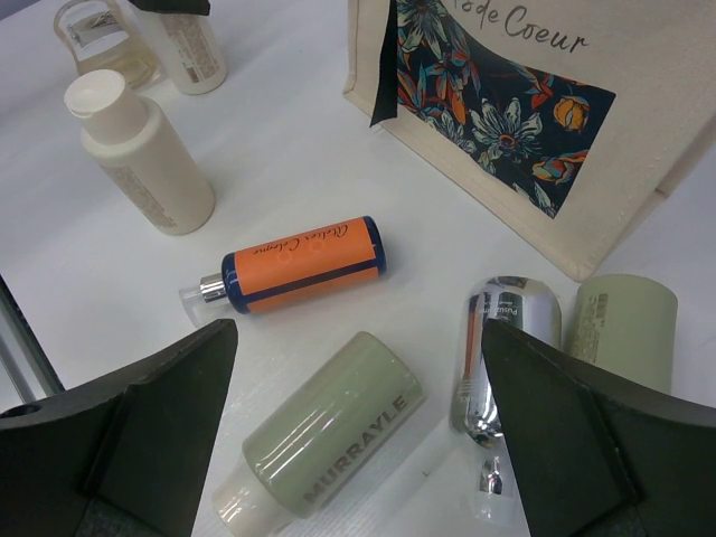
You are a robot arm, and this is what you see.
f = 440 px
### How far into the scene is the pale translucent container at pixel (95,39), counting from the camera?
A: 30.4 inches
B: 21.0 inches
B: 21.0 inches

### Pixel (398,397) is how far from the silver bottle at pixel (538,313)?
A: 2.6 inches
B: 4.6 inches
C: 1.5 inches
B: 4.6 inches

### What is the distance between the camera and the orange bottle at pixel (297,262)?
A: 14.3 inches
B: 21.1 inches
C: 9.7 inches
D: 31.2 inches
A: 14.3 inches

